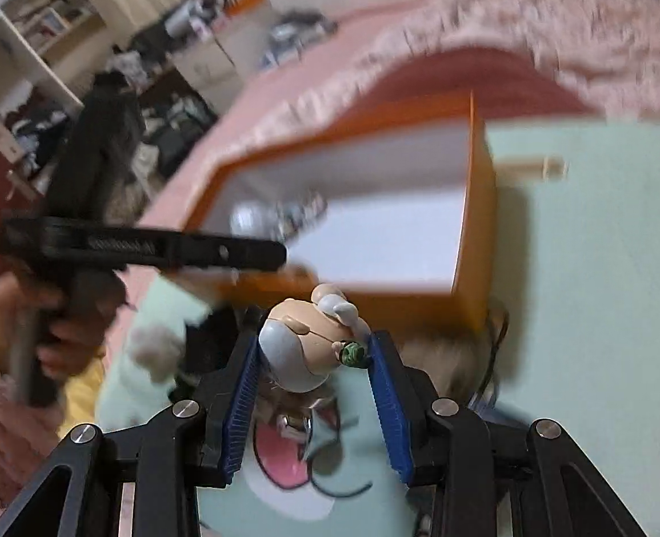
I'd like to know the distance between the spot at <287, 6> and the spot at <463, 261>. Give it in mm.

1714 millimetres

How far is the spot at <463, 261> from where the picture was taken, in mm?

148 millimetres

Find the distance between the spot at <224, 425> and the camera. Give it in mm.

74 millimetres

By what amount is the spot at <287, 6> deeper than the spot at <518, 72>, in mm?

1029 millimetres

